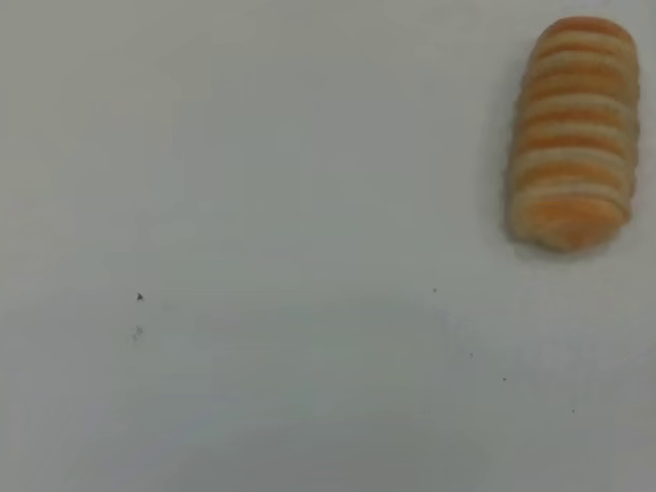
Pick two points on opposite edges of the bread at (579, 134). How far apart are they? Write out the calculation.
Real size ≈ 6.4 cm
Endpoints: (513, 126), (637, 142)
Size in the image = √((637 - 513)² + (142 - 126)²) = 125 px
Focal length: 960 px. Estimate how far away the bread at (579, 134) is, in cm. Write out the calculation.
Distance = focal length · real size / size in the image = 960 · 6.4 / 125 = 49.2 cm
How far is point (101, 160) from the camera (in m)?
0.548
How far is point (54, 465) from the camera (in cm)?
46.5
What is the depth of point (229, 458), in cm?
46.4
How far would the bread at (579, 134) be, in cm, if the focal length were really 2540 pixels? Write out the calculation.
Distance = focal length · real size / size in the image = 2540 · 6.4 / 125 = 130.0 cm
